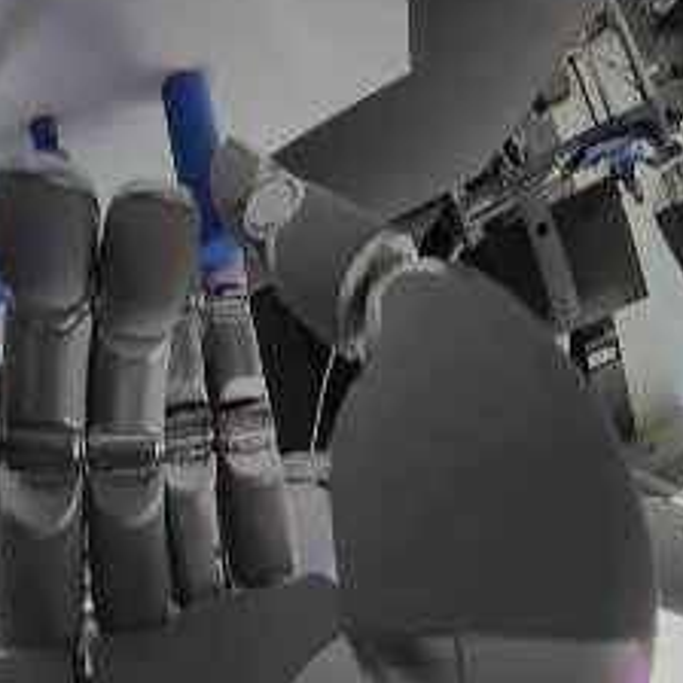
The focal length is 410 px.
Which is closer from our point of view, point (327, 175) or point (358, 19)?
point (358, 19)

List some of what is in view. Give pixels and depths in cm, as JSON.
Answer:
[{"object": "blue peg", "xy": [193, 147], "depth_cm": 11.2}]

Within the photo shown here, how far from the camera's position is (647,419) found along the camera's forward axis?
9.179 feet

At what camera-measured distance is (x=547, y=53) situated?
25.6cm

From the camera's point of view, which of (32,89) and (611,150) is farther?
(611,150)

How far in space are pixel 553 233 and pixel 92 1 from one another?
1.173 metres

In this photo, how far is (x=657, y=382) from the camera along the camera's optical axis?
271.4 centimetres

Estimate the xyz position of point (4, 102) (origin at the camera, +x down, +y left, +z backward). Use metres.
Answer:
(-0.056, 0.094, -0.084)

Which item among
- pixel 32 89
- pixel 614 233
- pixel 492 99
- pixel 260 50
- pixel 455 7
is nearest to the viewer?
pixel 32 89

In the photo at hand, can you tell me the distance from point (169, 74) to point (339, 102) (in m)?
0.107

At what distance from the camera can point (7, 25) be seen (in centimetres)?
6.7

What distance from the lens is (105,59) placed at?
0.097 m

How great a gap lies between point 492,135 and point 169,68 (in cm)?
38.7

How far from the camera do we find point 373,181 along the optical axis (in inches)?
15.35

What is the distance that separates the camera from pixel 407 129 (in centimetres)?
29.8

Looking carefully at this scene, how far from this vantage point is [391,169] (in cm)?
37.6

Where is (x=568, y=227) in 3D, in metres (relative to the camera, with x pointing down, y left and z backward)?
(-0.251, -0.633, -1.037)

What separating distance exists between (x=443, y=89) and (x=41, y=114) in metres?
0.238
